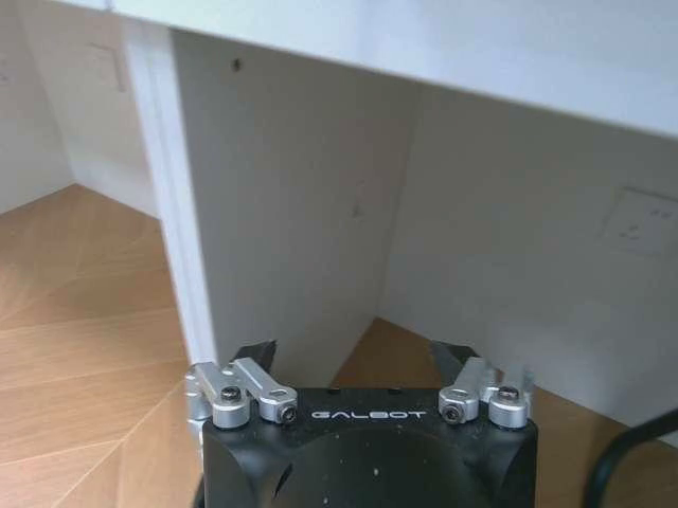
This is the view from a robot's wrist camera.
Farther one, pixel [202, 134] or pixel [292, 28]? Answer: pixel [202, 134]
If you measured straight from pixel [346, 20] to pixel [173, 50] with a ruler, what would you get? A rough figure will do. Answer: 5 inches
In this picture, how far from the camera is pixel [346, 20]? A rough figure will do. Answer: 6 inches
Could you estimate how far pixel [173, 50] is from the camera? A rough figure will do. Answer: 9 inches
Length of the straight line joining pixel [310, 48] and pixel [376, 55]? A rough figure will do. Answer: 1 inch
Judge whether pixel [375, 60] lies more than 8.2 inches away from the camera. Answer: nope
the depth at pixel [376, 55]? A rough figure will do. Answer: 6 inches
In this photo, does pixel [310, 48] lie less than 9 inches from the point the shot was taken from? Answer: yep
